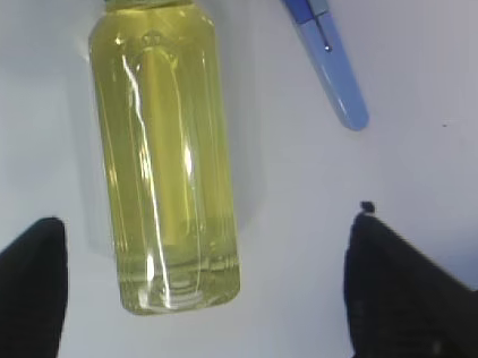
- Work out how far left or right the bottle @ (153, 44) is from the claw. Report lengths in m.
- Probably 0.02 meters left.
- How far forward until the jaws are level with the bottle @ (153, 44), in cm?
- Around 14 centimeters forward.
